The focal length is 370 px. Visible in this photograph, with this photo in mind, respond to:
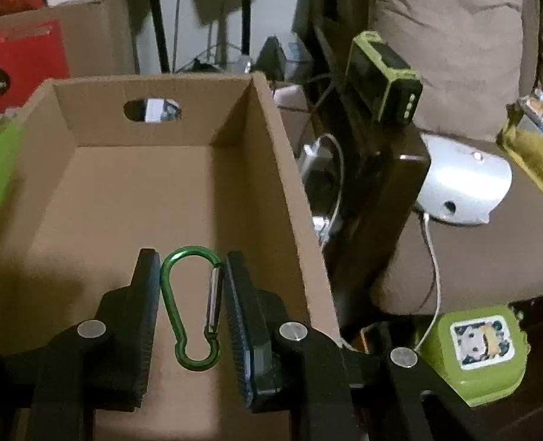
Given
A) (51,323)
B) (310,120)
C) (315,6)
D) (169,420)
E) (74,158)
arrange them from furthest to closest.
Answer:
(315,6), (310,120), (74,158), (51,323), (169,420)

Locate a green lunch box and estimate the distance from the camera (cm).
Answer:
(476,351), 60.0 cm

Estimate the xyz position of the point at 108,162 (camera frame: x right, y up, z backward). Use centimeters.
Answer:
(-17.7, 6.1, -37.0)

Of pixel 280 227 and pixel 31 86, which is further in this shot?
pixel 31 86

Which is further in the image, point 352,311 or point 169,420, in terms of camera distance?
point 352,311

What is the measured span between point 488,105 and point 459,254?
467 mm

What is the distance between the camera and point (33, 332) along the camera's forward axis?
0.230m

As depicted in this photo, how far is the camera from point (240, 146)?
40.9 centimetres

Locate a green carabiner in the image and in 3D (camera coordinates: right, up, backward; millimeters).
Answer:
(191, 306), at (-60, -67, -275)

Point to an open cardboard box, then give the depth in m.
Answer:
(282, 162), 0.263 m

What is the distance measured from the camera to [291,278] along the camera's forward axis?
0.723ft

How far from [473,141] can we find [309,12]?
0.615 meters

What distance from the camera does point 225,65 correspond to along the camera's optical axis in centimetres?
105.9

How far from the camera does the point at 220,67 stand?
1049mm

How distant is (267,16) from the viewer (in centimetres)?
100.3

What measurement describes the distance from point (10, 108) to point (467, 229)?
0.924 meters

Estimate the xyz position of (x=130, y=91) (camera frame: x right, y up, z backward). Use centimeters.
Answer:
(-14.3, 13.2, -33.9)

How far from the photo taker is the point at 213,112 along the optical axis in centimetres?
37.5

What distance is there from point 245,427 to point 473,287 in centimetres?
53.2

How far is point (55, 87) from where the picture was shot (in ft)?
1.029
